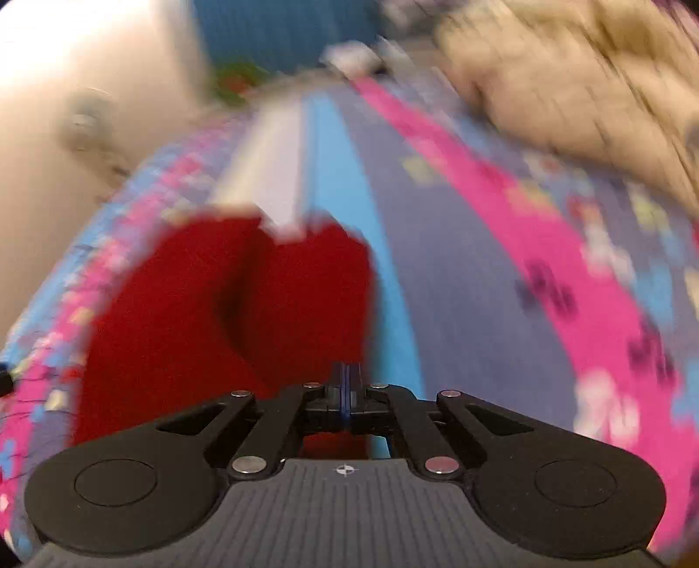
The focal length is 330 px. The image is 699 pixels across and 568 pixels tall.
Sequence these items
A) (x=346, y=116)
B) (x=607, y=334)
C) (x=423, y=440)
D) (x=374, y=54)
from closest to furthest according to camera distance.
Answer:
(x=423, y=440) < (x=607, y=334) < (x=346, y=116) < (x=374, y=54)

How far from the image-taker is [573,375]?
0.683ft

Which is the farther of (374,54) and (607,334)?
(374,54)

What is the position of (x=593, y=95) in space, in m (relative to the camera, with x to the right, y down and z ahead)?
(0.416, -0.332, 0.355)

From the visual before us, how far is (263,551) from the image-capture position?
3.5 centimetres

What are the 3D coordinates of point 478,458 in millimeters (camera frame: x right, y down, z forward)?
(29, 36, 61)

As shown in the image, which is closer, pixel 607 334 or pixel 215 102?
pixel 607 334

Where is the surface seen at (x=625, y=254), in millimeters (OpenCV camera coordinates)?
(329, -45, 279)

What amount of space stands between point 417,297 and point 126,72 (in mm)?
2322

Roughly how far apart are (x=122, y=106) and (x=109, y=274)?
1854 millimetres

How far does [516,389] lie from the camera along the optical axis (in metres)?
0.22

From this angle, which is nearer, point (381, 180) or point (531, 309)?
point (531, 309)

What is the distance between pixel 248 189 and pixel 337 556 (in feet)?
2.20

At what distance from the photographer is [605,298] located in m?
0.25

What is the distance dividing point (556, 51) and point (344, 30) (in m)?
2.20

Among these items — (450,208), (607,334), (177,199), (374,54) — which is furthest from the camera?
(374,54)

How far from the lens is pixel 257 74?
5.835 feet

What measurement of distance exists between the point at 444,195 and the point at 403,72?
1.75m

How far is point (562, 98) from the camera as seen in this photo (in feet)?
1.31

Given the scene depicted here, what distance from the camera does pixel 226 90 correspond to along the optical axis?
178.6 cm

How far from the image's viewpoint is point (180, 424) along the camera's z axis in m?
0.07

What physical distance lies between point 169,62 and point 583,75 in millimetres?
2137

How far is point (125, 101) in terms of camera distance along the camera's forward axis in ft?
4.97
